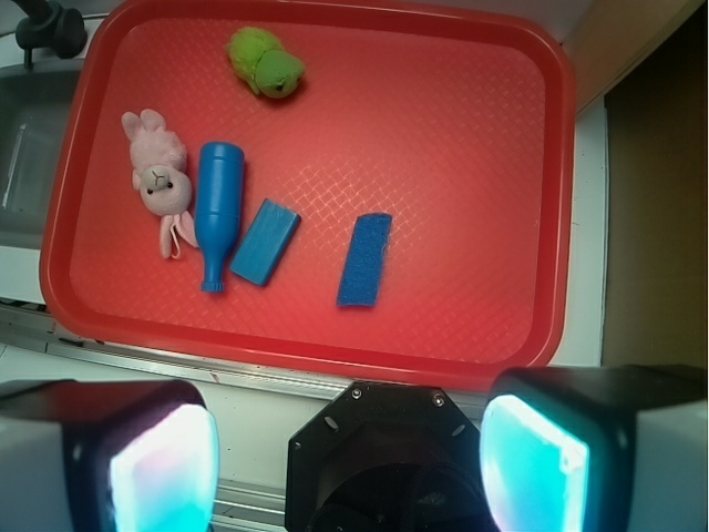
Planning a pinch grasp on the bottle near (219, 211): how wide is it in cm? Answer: 3.3 centimeters
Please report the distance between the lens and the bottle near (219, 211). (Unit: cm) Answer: 27.2 centimeters
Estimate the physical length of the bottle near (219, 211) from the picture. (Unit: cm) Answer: 11.4 centimeters
